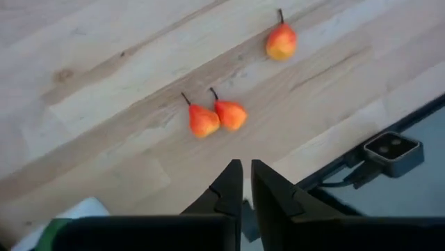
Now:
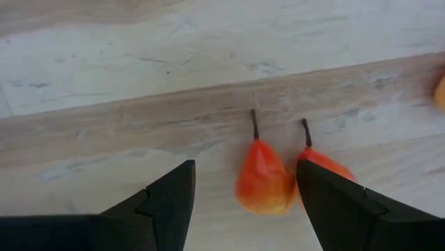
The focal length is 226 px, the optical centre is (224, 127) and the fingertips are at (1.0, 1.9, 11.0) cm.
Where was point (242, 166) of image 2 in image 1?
[190, 120]
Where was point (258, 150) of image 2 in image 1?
[193, 109]
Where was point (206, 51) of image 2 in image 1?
[151, 73]
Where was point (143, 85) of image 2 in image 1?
[128, 100]
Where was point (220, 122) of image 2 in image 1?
[170, 104]
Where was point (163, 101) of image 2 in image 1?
[140, 104]
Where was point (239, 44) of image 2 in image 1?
[165, 64]
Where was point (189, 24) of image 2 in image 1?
[139, 65]
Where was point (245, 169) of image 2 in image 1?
[191, 121]
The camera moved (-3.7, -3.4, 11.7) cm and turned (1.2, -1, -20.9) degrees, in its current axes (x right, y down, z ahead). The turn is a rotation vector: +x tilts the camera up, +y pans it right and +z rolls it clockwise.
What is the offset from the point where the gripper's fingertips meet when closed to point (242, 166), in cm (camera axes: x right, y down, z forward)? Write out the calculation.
In image 1: (190, 120)
Lens distortion: small
Without the rotation = (190, 120) rotated by (-1.2, 1, 20.9) degrees = (198, 114)
Disparity in y = 114 - 166 = -52 px
Pixels from centre = 114 - 127 = -13 px
Depth = (focal length * move down - pixels from centre * move ahead) / disparity = (226 * (-3.4) - (-13) * 11.7) / (-52) = (-768.4 - (-152.1)) / (-52) = -616.3 / (-52) = 11.9 cm
Right of the camera = (x - centre x) * depth / focal length = (242 - 224) * 11.9 / 226 = 0.9 cm
Down from the camera = (y - centre y) * depth / focal length = (166 - 127) * 11.9 / 226 = 2.1 cm
Offset = (right, down, depth) - fingertips = (0.9, 2.1, 11.9) - (1.0, 1.9, 11.0) = (-0.1, 0.2, 0.9) cm
Between the fingers? maybe
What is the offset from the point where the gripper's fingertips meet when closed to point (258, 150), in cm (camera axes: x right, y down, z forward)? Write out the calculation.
In image 1: (193, 109)
Lens distortion: small
Without the rotation = (193, 109) rotated by (-1.2, 1, 20.9) degrees = (205, 105)
Disparity in x = 205 - 258 = -53 px
Pixels from centre = 205 - 224 = -19 px
Depth = (focal length * move right - pixels from centre * move ahead) / disparity = (226 * (-3.7) - (-19) * 11.7) / (-53) = (-836.2 - (-222.3)) / (-53) = -613.9 / (-53) = 11.6 cm
Right of the camera = (x - centre x) * depth / focal length = (258 - 224) * 11.6 / 226 = 1.7 cm
Down from the camera = (y - centre y) * depth / focal length = (150 - 127) * 11.6 / 226 = 1.2 cm
Offset = (right, down, depth) - fingertips = (1.7, 1.2, 11.6) - (1.0, 1.9, 11.0) = (0.7, -0.7, 0.6) cm
Between the fingers? maybe
